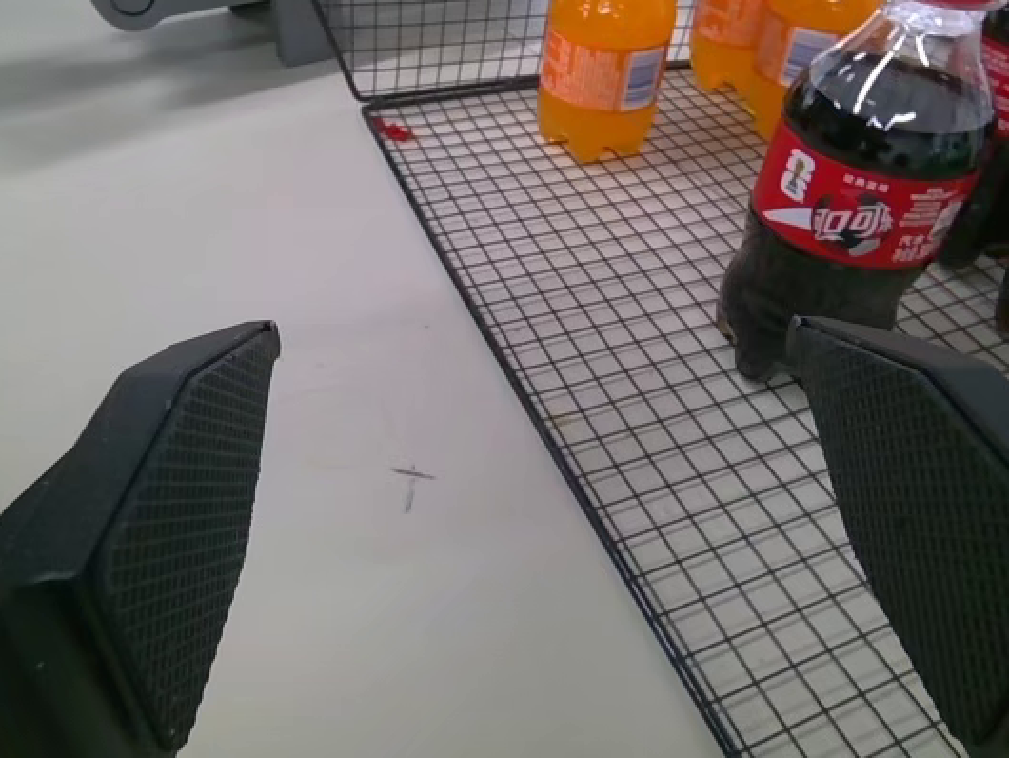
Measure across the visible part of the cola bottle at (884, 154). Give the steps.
Actual span ~ 5.8 cm
Endpoints: (783, 118), (971, 186)
Span in pixels = sqrt((971 - 783)**2 + (186 - 118)**2) = 200 px
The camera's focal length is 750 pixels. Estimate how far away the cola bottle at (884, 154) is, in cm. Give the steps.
Depth = focal length * actual span / span in pixels = 750 * 5.8 / 200 = 21.8 cm
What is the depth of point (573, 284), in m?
0.328
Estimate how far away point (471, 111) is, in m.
0.436
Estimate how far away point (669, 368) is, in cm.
29.3
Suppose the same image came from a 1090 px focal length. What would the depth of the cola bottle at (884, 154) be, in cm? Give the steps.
Depth = focal length * actual span / span in pixels = 1090 * 5.8 / 200 = 31.6 cm
